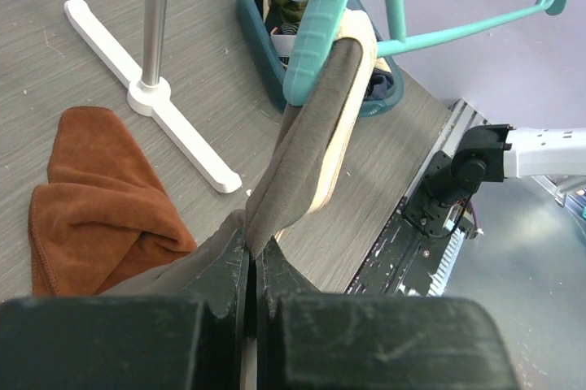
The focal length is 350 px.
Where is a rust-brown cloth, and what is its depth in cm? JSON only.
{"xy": [107, 231], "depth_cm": 36.8}
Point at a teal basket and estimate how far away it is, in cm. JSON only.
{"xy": [251, 15], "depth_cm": 55.1}
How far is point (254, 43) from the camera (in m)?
0.60
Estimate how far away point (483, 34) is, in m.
0.70
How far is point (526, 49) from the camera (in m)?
0.68
